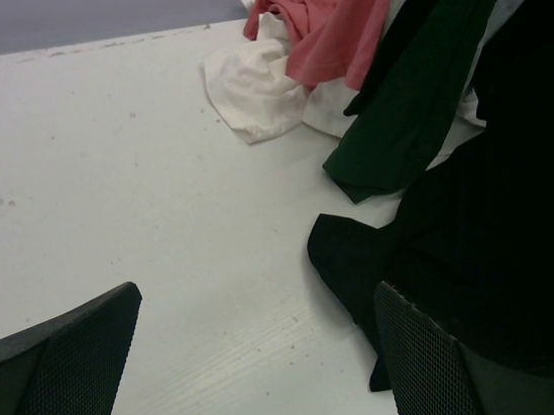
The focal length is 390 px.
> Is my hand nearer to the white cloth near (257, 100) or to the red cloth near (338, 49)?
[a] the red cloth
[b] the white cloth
[a]
